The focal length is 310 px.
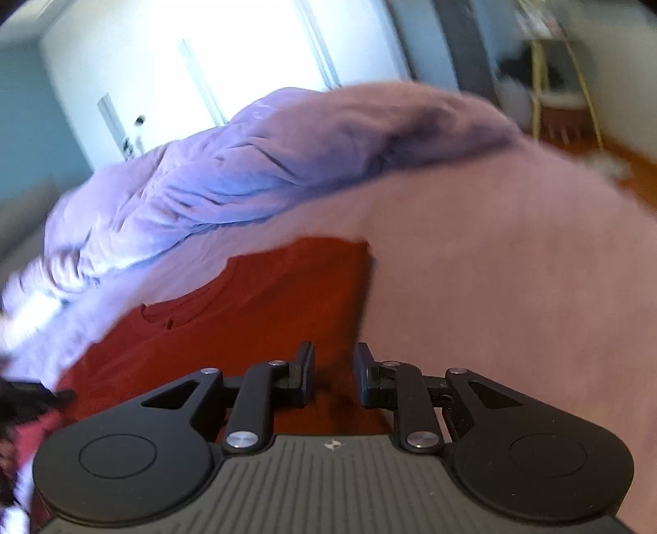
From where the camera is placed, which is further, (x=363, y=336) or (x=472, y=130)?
(x=472, y=130)

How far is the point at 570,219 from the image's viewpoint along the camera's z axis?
23.1cm

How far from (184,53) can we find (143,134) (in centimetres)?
71.6

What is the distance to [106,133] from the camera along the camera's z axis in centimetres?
177.4

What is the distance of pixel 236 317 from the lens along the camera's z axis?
0.29 meters

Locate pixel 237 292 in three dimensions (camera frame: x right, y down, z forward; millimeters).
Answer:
(-110, 16, 339)

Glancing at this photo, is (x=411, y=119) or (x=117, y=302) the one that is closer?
(x=411, y=119)

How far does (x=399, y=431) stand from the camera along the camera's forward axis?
0.197ft

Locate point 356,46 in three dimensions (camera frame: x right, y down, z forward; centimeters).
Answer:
(17.0, -168.5, 174.6)

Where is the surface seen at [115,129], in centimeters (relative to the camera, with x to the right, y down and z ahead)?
(-174.9, -119.7, 177.6)

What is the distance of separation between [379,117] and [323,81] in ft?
6.14

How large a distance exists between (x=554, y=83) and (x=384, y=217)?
211.8 cm

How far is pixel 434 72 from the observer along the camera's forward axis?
2.44 metres

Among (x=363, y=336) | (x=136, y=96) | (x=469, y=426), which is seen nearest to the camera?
(x=469, y=426)

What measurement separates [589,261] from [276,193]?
1.509 feet

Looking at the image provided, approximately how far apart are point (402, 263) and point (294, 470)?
0.25m

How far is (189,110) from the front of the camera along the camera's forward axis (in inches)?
72.09

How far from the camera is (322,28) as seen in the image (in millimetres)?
1640

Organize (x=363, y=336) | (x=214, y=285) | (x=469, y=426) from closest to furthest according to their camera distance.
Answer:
1. (x=469, y=426)
2. (x=363, y=336)
3. (x=214, y=285)

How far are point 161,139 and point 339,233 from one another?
227.9 cm

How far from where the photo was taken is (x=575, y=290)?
178 mm

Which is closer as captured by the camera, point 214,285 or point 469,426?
point 469,426

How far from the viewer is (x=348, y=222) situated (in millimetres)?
379
